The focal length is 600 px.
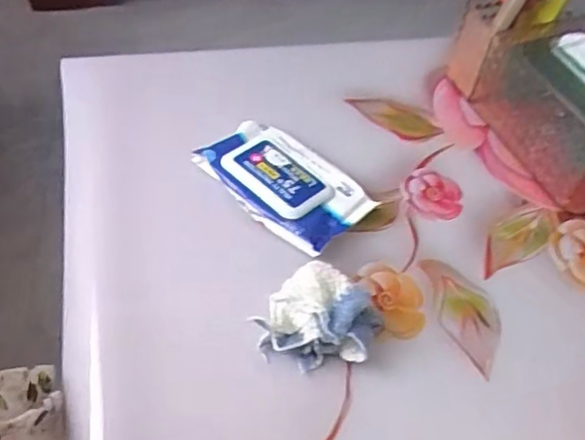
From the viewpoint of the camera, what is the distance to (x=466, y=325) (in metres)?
0.475

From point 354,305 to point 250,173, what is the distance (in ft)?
0.533

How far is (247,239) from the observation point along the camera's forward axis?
2.365 ft

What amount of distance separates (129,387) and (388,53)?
54.1 centimetres

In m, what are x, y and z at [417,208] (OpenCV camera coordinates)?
(0.115, -0.010, 0.557)

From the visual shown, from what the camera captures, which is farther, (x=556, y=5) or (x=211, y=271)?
(x=211, y=271)

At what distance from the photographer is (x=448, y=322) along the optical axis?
477 millimetres

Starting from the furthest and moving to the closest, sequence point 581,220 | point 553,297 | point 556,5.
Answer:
1. point 556,5
2. point 581,220
3. point 553,297

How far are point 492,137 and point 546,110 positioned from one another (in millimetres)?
72

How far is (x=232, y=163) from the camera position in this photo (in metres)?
0.538

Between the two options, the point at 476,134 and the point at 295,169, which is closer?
the point at 295,169

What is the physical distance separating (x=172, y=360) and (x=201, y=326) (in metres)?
0.064

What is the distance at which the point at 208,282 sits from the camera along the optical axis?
29.55 inches

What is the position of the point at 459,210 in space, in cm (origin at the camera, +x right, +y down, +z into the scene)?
(15.5, -0.9, 56.1)

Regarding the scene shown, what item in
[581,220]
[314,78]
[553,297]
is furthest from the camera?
[314,78]

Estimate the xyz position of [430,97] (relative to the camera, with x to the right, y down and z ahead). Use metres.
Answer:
(0.156, -0.139, 0.686)

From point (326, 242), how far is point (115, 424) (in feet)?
1.510

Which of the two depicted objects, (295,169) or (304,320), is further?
(295,169)

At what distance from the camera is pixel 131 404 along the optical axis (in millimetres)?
778

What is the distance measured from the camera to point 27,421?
38.4 centimetres

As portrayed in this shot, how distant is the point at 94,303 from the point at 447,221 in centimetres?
44.1

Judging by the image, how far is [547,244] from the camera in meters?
0.536

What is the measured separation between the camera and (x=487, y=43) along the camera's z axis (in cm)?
62.0
